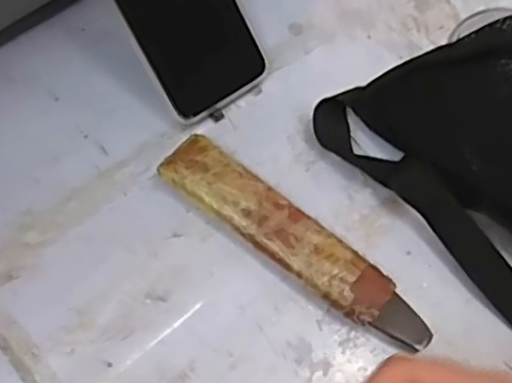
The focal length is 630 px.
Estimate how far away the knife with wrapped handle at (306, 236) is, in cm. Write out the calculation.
Endpoints: (175, 150), (429, 343)
Actual size ~ 19.3 cm
Size in the image = sqrt((429 - 175)**2 + (343 - 150)**2) = 319 px
Depth = focal length * actual size / size in the image = 630 * 19.3 / 319 = 38.1 cm
